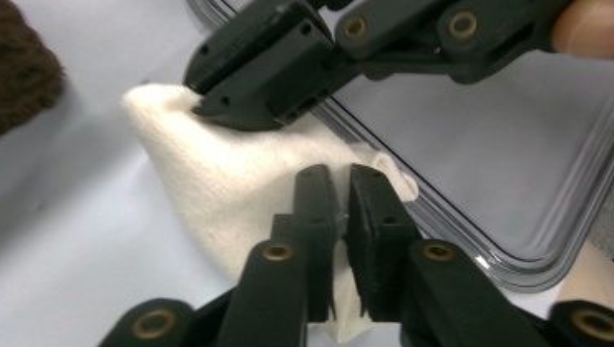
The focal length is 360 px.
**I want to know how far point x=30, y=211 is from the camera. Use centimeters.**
11.1 cm

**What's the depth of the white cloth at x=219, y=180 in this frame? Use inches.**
3.4 in

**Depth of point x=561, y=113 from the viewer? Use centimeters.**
17.4 cm

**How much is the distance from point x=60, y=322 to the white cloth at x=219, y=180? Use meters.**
0.069 m

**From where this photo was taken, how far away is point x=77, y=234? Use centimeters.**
11.2 cm

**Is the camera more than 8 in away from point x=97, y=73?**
nope

